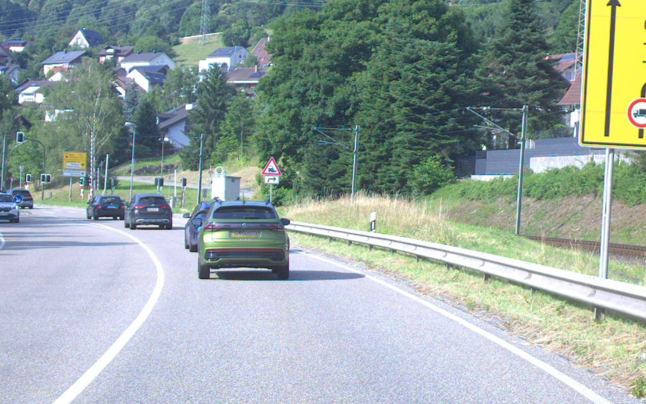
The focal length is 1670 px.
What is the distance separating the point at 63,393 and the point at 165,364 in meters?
2.22

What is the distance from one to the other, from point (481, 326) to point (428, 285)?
8.80m

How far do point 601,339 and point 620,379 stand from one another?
7.33 ft

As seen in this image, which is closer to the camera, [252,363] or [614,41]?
[252,363]

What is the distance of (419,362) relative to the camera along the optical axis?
51.5 feet

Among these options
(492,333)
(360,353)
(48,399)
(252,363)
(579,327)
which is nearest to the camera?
(48,399)

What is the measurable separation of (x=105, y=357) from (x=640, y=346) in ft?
16.6

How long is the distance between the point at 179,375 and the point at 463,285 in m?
12.4

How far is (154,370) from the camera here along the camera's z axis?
1491cm

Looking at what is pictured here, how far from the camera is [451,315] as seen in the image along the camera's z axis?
71.8 ft

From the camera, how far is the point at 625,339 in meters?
16.1

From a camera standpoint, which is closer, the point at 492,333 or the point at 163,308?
the point at 492,333

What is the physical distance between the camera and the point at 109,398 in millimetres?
12853

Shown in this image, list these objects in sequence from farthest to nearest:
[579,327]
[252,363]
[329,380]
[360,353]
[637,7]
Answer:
[637,7] → [579,327] → [360,353] → [252,363] → [329,380]

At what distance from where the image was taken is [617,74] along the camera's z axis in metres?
20.4

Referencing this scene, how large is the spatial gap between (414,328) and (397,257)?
1656cm

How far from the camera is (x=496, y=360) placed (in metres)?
15.9

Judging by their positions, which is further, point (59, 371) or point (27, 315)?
point (27, 315)

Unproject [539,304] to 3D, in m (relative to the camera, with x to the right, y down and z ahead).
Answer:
(2.71, 1.28, 20.88)

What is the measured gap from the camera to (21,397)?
42.8 ft

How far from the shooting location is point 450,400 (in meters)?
12.7

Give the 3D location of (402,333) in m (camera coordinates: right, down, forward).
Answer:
(0.91, 1.49, 19.01)

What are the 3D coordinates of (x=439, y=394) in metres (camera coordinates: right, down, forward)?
(0.91, 1.50, 13.06)
